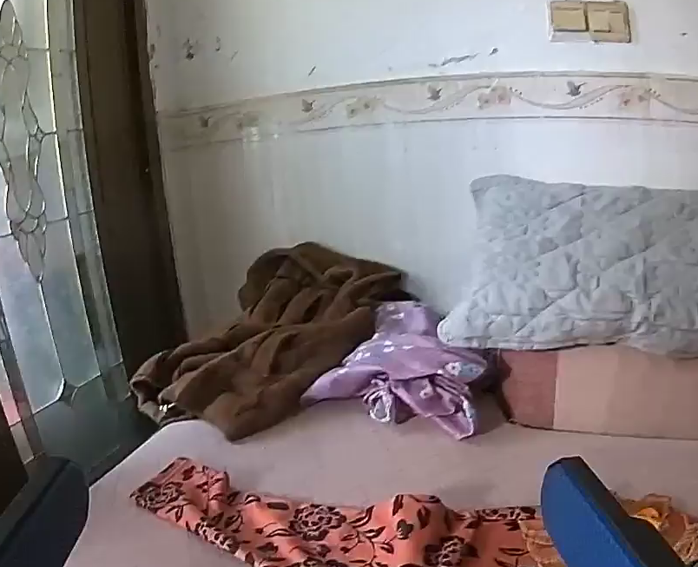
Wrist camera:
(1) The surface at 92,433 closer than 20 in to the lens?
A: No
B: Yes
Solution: A
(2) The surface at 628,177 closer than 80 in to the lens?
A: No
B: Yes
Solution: B
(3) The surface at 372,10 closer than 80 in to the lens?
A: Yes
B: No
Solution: A
